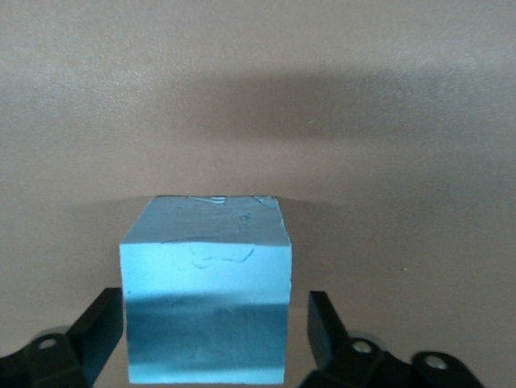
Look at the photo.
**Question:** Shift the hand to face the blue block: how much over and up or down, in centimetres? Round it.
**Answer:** Left 0 cm and up 3 cm

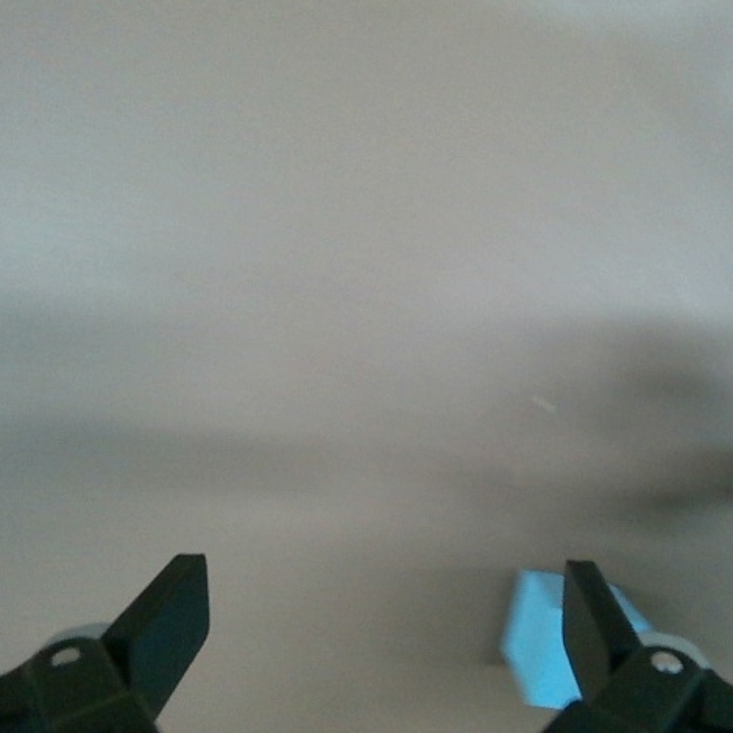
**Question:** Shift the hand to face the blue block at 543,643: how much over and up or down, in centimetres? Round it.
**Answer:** Right 8 cm and down 12 cm

